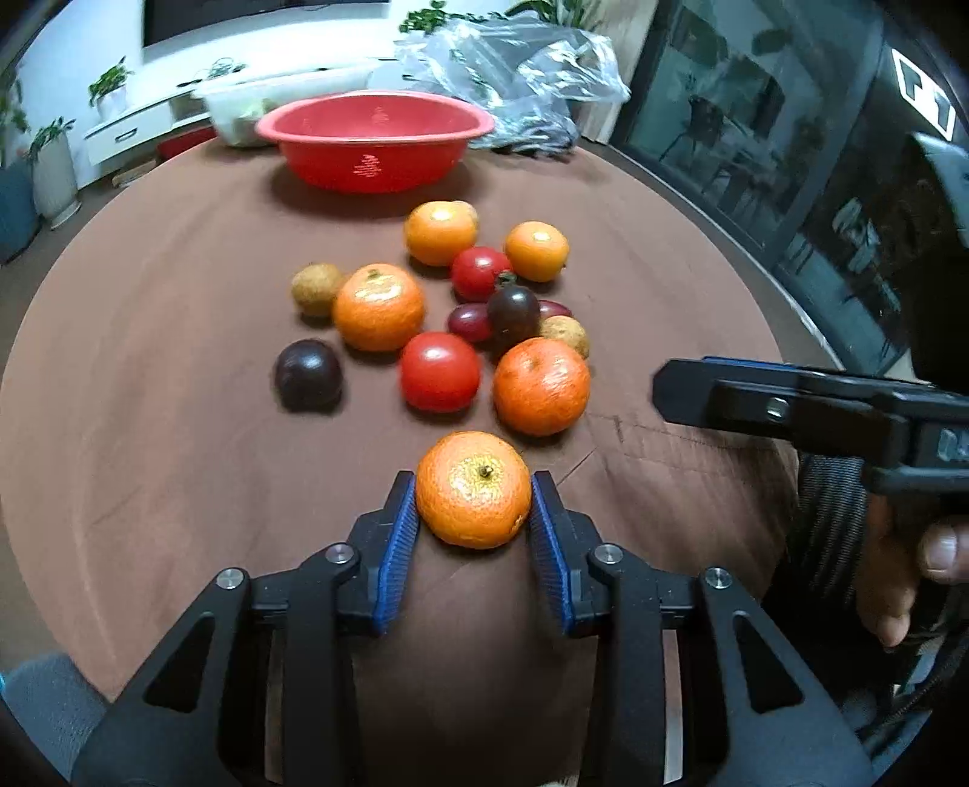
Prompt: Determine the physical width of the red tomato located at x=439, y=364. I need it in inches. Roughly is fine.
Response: Approx. 1 inch.

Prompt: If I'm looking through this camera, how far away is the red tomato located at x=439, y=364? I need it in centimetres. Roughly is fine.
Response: Approx. 13 centimetres.

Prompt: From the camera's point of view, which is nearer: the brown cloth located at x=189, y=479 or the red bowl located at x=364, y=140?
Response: The brown cloth.

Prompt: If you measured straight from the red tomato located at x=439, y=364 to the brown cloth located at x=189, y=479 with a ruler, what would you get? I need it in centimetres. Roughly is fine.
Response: Approx. 11 centimetres.

